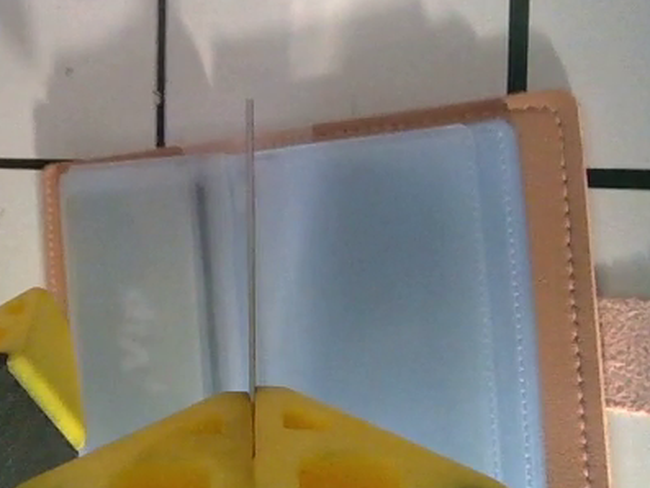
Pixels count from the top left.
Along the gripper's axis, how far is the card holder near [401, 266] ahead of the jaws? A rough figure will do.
2in.
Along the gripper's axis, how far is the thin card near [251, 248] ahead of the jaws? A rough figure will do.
3in.
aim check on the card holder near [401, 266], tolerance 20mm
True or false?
False.
